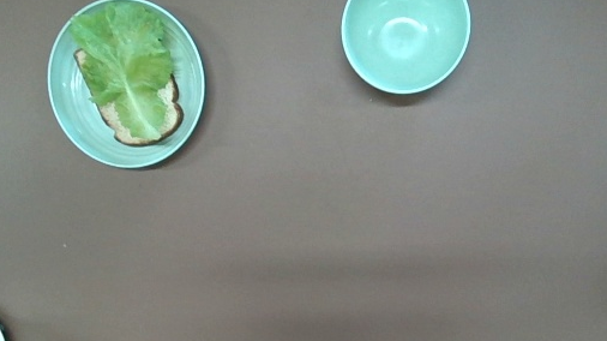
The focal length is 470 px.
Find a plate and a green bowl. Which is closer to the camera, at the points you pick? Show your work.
Plate: pixel (78, 117), depth ~ 58.3 cm
Green bowl: pixel (406, 21), depth ~ 52.2 cm
Depths: 52.2 < 58.3
Closer to the camera: green bowl
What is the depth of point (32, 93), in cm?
59.7
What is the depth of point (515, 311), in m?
0.58
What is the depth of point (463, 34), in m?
0.49
